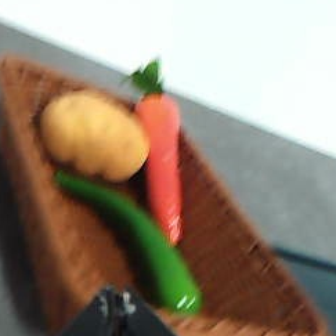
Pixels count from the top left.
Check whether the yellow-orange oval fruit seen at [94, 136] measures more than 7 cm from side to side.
Yes.

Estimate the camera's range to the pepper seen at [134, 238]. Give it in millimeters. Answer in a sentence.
The camera sees the pepper seen at [134, 238] at a depth of 441 mm.

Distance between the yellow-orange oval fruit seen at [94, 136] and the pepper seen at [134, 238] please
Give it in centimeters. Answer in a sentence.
A string stretched from the yellow-orange oval fruit seen at [94, 136] to the pepper seen at [134, 238] would measure 9.6 cm.

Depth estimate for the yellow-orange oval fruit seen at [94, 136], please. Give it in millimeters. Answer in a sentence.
The yellow-orange oval fruit seen at [94, 136] appears at a camera distance of 491 mm.

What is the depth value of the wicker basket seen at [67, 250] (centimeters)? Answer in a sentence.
The distance between the lens and the wicker basket seen at [67, 250] is 32.3 cm.

